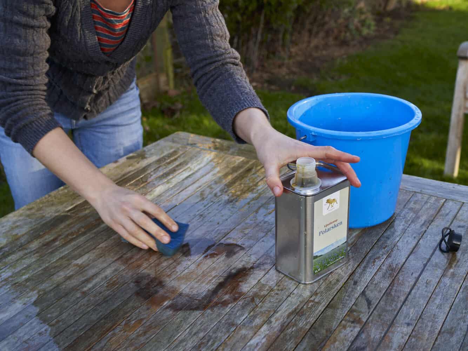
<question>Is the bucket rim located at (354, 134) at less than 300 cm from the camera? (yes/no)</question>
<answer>yes</answer>
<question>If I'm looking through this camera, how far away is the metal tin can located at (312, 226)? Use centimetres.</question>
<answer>135.8 cm</answer>
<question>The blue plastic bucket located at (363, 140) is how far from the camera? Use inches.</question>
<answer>57.7 in</answer>
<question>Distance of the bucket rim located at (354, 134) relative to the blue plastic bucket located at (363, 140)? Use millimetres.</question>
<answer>25 mm</answer>
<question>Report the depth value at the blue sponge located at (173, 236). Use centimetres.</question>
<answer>151.3 cm</answer>
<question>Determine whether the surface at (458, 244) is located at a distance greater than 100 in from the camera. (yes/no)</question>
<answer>no</answer>
